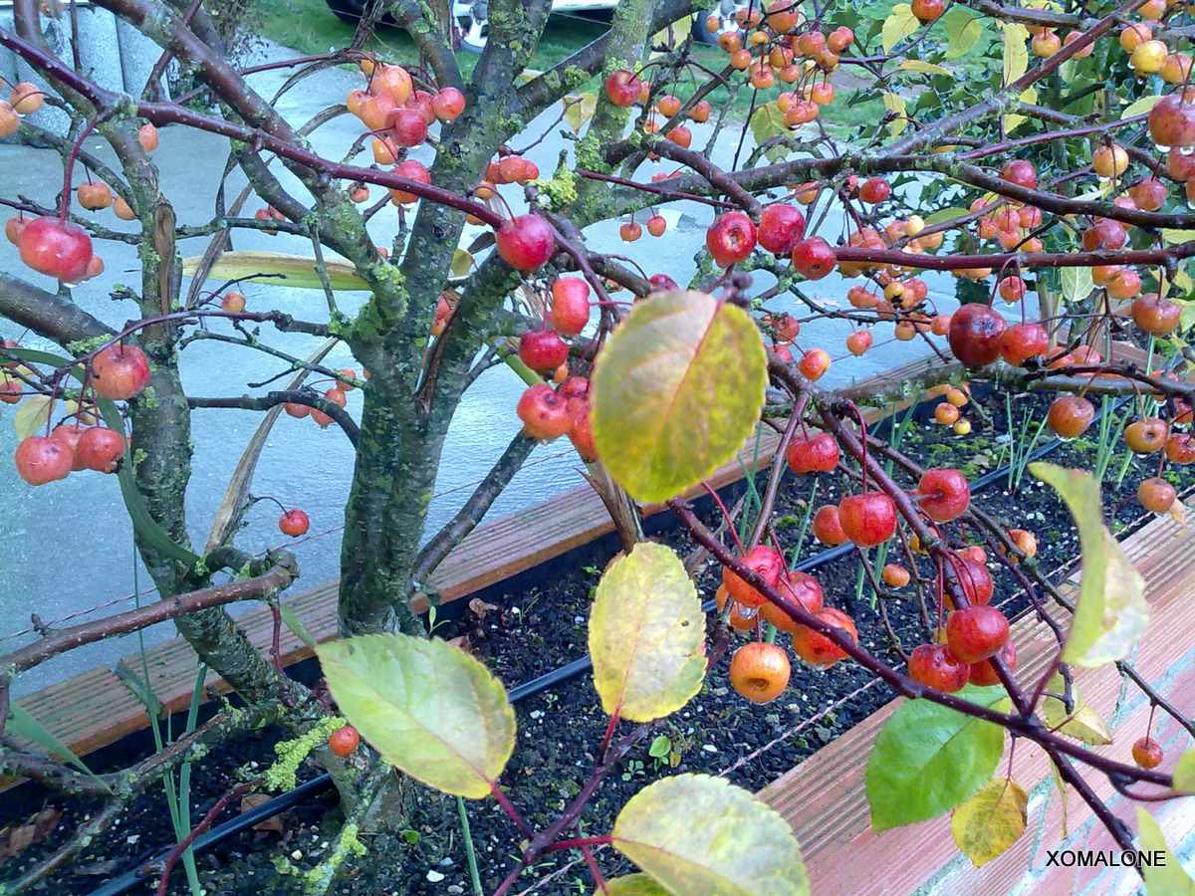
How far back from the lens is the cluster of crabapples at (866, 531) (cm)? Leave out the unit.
58.0
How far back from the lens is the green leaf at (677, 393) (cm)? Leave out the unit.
38.2
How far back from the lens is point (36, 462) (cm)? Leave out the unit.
73.1
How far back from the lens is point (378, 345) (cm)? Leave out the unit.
79.8
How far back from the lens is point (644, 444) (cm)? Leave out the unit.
38.4
